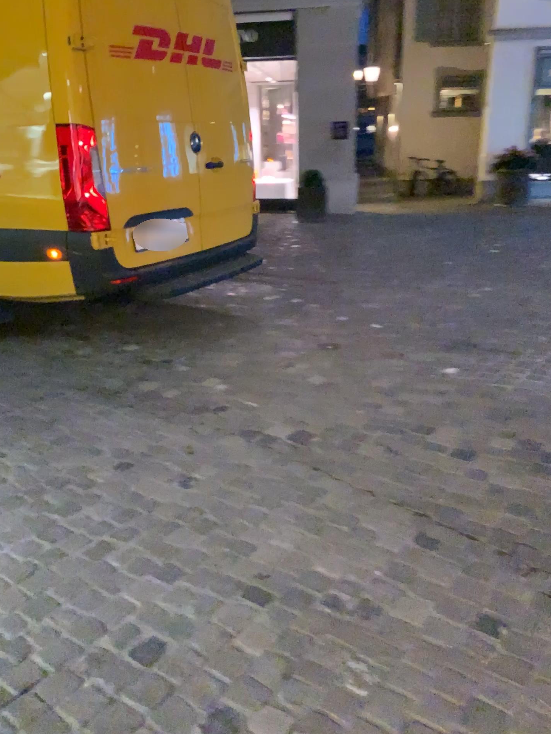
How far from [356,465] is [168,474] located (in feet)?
2.62

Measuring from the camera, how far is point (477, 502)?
7.65 ft

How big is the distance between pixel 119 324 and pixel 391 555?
315 cm

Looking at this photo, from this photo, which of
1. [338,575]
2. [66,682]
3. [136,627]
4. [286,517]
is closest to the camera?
[66,682]

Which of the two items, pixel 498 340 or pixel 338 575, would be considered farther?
pixel 498 340

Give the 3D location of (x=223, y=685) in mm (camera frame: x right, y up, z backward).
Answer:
(-132, -801, -1556)

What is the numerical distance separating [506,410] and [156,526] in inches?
71.4

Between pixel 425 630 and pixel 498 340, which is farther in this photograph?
pixel 498 340

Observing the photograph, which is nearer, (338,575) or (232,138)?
(338,575)

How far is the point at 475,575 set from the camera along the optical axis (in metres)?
1.96

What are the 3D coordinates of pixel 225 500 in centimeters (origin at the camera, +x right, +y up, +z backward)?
(-19, -52, -240)

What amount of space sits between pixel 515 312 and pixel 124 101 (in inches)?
125

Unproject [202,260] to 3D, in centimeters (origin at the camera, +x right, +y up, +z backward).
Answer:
(-47, 70, -399)

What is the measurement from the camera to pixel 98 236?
11.4ft

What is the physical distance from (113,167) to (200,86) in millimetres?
785

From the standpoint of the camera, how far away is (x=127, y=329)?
4.49 metres

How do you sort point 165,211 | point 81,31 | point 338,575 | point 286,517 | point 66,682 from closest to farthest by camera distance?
point 66,682 < point 338,575 < point 286,517 < point 81,31 < point 165,211

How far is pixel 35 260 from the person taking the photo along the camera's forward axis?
3.77 meters

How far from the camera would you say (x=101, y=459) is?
2.70 m

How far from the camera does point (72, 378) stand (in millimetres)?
3627

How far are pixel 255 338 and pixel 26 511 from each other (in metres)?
2.18

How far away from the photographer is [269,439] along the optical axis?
9.44 feet

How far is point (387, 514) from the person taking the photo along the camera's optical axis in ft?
7.50
